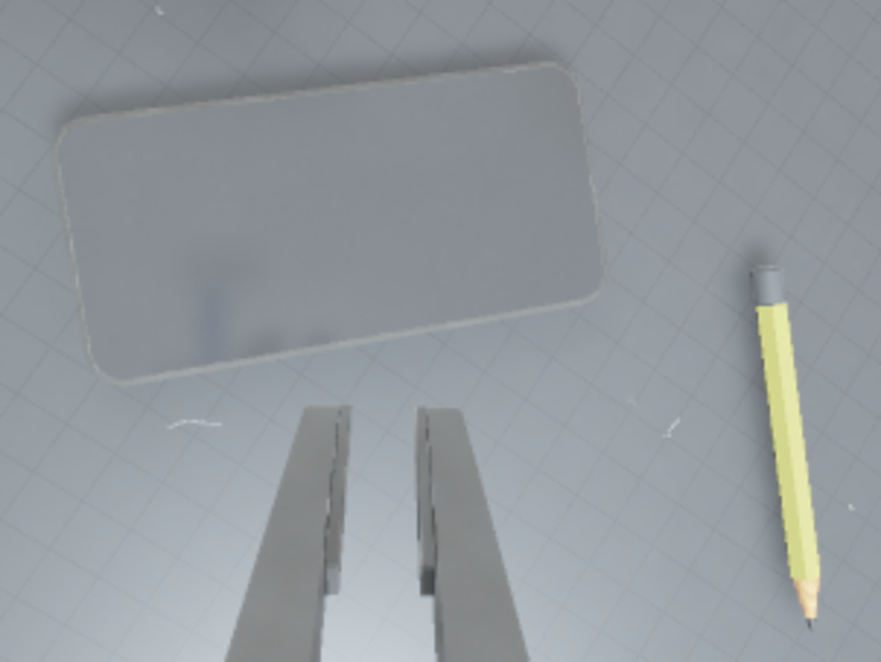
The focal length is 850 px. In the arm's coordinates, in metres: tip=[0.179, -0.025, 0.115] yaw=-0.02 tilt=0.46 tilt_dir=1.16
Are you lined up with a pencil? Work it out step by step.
Pencil: at (786, 433)
Going straight down, the gripper lands at: (322, 359)
Gap right in the picture ≈ 0.141 m
Gap up in the picture ≈ -0.022 m
Picture right, in the arm's axes = (cos(yaw), sin(yaw)) = (cos(-0.02), sin(-0.02)) = (1.000, -0.020)
Picture up, in the arm's axes = (-sin(yaw), cos(yaw)) = (0.020, 1.000)
Move = gap right · picture right + gap up · picture up = 0.141 · (1.000, -0.020) + (-0.022) · (0.020, 1.000) = (0.141, -0.025) m
Target = tip + move = (0.179, -0.025) + (0.141, -0.025) = (0.320, -0.050) m
Length of the move = √(0.141² + (-0.025)²) = 0.143 m
Lined up (within 0.02 m)? 0.143 ≥ 0.02, so no
